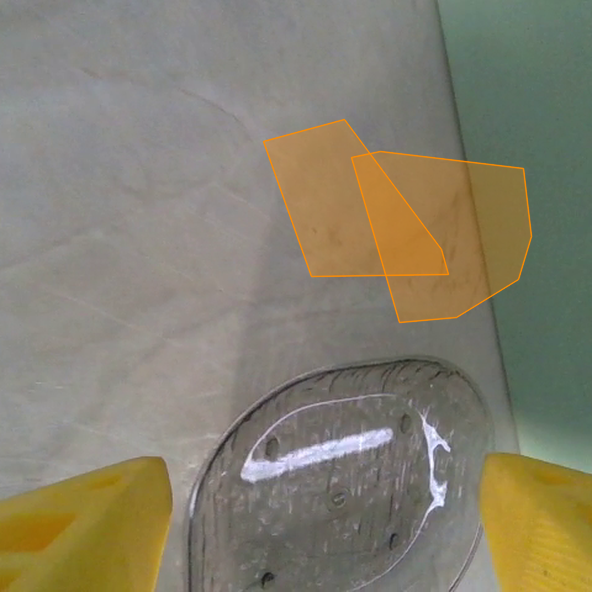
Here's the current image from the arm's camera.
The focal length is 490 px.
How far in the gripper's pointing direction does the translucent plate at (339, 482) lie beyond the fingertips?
3.5 inches

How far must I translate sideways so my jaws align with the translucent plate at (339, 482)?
0.3 inches to the right

